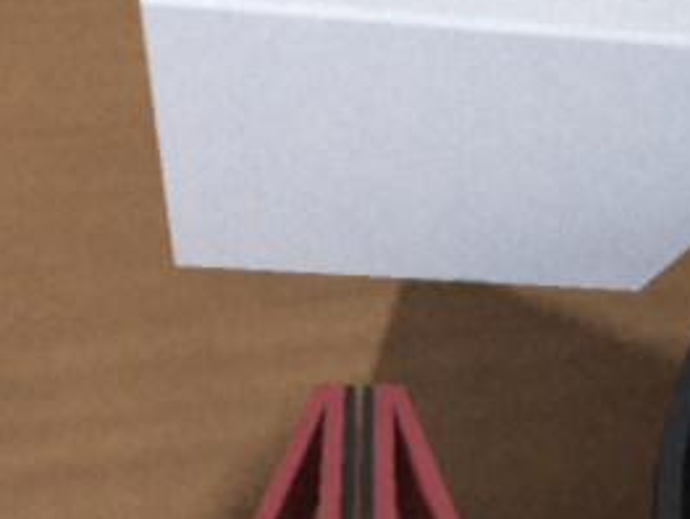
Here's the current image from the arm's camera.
Depth check: is the spot at (636, 6) in front of the spot at (439, 342) from the camera's point of view? Return JSON.
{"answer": true}
How far back from the lens is the spot at (552, 436) in centimeters? Return JSON.
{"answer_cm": 18}
how about the spot at (161, 475), is it farther than 20 centimetres from the camera
Return JSON.
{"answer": false}
